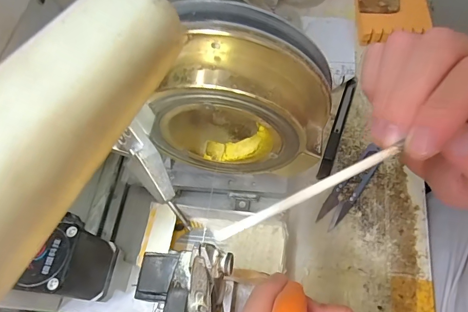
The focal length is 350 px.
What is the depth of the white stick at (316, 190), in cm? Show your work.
Opposite edges: (214, 238), (402, 147)
Actual size across the view ≈ 10.1 cm
Size in pixels = √((402 - 214)² + (238 - 147)²) = 209 px
Distance = focal length × actual size / size in pixels = 350 × 10.1 / 209 = 16.9 cm
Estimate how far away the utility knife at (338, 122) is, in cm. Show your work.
Opposite edges: (353, 78), (322, 178)
Actual size across the view ≈ 10.8 cm
Size in pixels = √((353 - 322)² + (178 - 78)²) = 105 px
Distance = focal length × actual size / size in pixels = 350 × 10.8 / 105 = 36.0 cm
